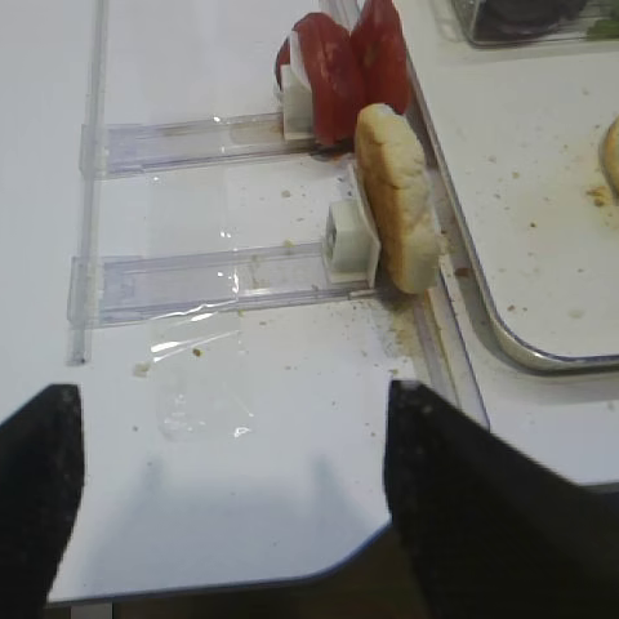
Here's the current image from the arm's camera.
Query: Which way must you shift to be aligned with the white pusher block seen at 344,240: left or right?
A: right
B: left
Result: A
Query: Please report the left/right offset of the tomato slices seen at 338,58 from the gripper.
A: 0.06 m to the right
B: 0.06 m to the left
Result: A
Query: In the gripper's camera frame: up or down to point at the tomato slices seen at 338,58?
A: down
B: up
Result: B
Query: Give the along-axis distance from the fingertip plane to the tomato slices seen at 338,58.
A: 0.25 m
B: 0.12 m
Result: A
